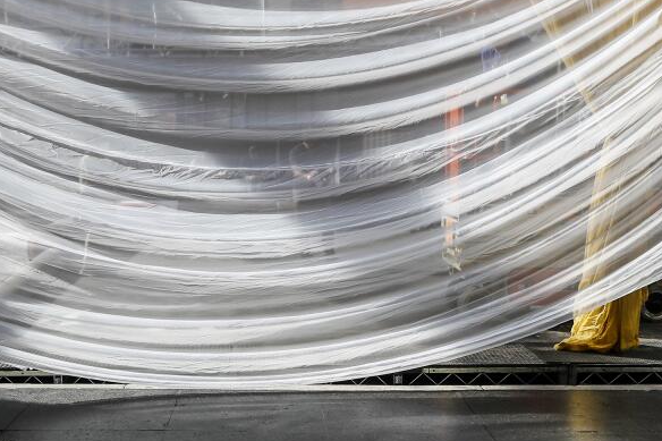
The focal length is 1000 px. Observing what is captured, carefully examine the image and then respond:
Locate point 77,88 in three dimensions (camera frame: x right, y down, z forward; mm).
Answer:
(-924, -480, 3624)

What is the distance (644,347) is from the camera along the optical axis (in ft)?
18.6

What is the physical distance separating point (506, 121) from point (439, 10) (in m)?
0.47

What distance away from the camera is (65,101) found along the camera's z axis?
3621mm

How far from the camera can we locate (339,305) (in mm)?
3824

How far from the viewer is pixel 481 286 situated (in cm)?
381

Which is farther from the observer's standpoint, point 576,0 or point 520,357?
point 520,357

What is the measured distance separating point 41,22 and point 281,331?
145 centimetres

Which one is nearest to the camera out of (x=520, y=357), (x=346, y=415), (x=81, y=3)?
(x=81, y=3)

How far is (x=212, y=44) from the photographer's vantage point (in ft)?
12.0

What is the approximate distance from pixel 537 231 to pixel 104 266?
161cm

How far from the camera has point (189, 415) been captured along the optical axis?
4.45 metres

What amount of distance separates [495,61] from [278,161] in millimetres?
871

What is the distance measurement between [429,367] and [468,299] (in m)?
1.45

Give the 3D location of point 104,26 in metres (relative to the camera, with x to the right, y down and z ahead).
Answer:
(-0.82, -0.70, 3.63)

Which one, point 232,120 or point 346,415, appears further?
point 346,415

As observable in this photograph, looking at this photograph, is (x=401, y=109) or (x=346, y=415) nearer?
(x=401, y=109)

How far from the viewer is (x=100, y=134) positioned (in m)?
3.64

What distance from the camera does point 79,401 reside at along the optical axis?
4643mm

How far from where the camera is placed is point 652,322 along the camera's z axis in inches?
253

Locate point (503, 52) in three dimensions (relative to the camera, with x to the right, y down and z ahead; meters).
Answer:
(0.62, -0.61, 3.78)

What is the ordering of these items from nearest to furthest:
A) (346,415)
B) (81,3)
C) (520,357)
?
1. (81,3)
2. (346,415)
3. (520,357)

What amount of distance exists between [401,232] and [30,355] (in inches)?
59.6
